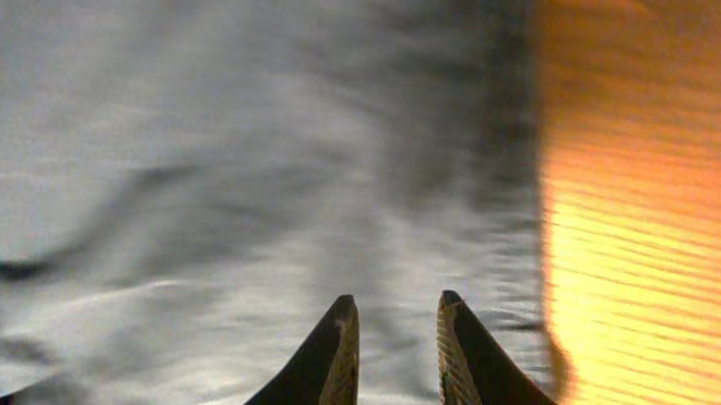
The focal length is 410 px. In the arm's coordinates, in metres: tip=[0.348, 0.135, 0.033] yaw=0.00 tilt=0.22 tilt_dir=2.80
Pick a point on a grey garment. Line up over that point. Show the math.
Grey garment: pixel (264, 114)
Where the gripper would land: (422, 234)
Offset right in the picture: about -0.052 m
Offset up in the picture: about 0.038 m
Picture right, in the arm's axes = (cos(yaw), sin(yaw)) = (cos(0.00), sin(0.00)) = (1.000, 0.000)
Picture up, in the arm's axes = (-sin(yaw), cos(yaw)) = (0.000, 1.000)
Move = offset right * picture right + offset up * picture up = -0.052 * (1.000, 0.000) + 0.038 * (0.000, 1.000) = (-0.052, 0.038) m
Target = tip + move = (0.348, 0.135) + (-0.052, 0.038) = (0.296, 0.173) m
Distance to move = sqrt((-0.052)^2 + 0.038^2) = 0.064 m
Lined up before the move (within 0.02 m)? 0.064 >= 0.02, so no
